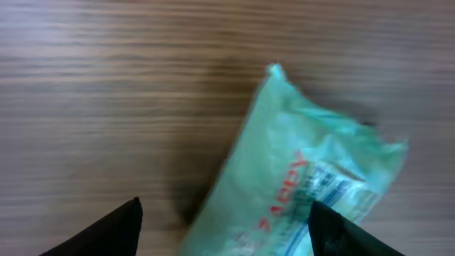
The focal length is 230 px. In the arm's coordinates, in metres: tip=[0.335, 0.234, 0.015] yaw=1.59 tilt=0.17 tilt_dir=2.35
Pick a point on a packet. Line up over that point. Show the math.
Packet: pixel (298, 178)
Where the gripper would land: (223, 205)
Error right in the image ≈ 0.027 m
Error up in the image ≈ 0.017 m
Image right, in the arm's axes = (cos(yaw), sin(yaw)) = (cos(1.59), sin(1.59)) = (-0.019, 1.000)
Image up, in the arm's axes = (-sin(yaw), cos(yaw)) = (-1.000, -0.019)
Move = error right × image right + error up × image up = 0.027 × (-0.019, 1.000) + 0.017 × (-1.000, -0.019) = (-0.018, 0.027) m
Target = tip + move = (0.335, 0.234) + (-0.018, 0.027) = (0.317, 0.261) m
Distance to move = √((-0.018)² + 0.027²) = 0.032 m
Lined up before moving (within 0.02 m)? 0.032 ≥ 0.02, so no
